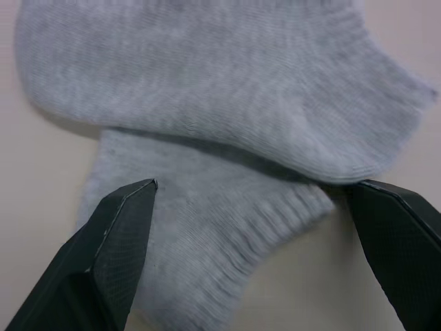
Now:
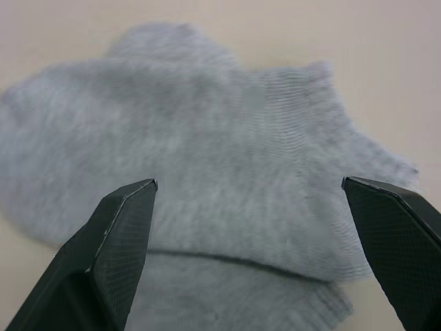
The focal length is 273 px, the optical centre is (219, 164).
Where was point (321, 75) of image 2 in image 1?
out of view
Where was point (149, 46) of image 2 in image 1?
out of view
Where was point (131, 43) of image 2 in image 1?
out of view
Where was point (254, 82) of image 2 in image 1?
out of view
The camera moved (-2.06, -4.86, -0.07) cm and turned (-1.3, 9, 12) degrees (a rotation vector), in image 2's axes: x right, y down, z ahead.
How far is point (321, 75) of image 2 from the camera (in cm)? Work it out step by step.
Match in image 1: out of view, so can't triangulate
Estimated depth ~ 12.5 cm
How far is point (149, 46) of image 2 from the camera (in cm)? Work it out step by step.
Match in image 1: out of view, so can't triangulate
Estimated depth ~ 14.1 cm
